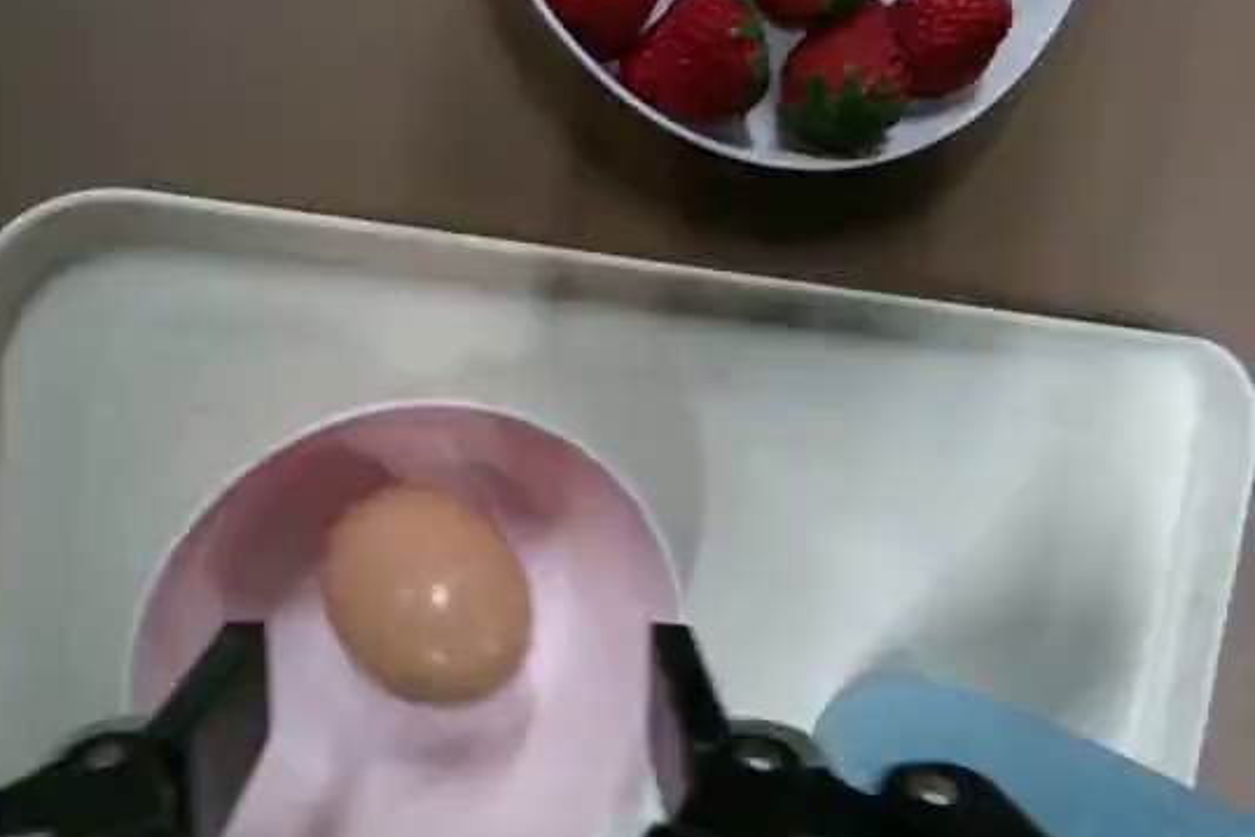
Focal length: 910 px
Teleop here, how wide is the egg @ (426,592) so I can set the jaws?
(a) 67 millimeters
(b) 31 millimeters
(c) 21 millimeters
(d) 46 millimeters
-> d
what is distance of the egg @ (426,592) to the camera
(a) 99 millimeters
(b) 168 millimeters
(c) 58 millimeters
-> b
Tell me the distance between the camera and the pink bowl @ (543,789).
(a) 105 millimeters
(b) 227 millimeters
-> b
